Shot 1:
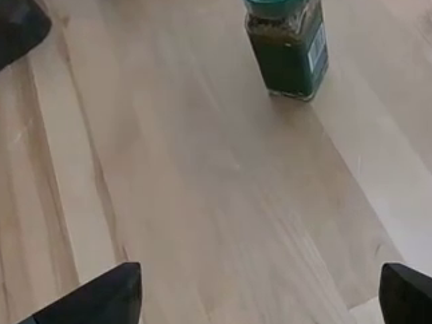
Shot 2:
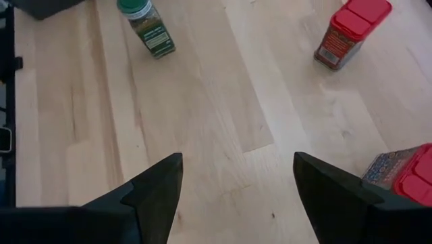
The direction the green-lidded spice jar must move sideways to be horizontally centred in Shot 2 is right.
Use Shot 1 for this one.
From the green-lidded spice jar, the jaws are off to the left as seen in the photo.
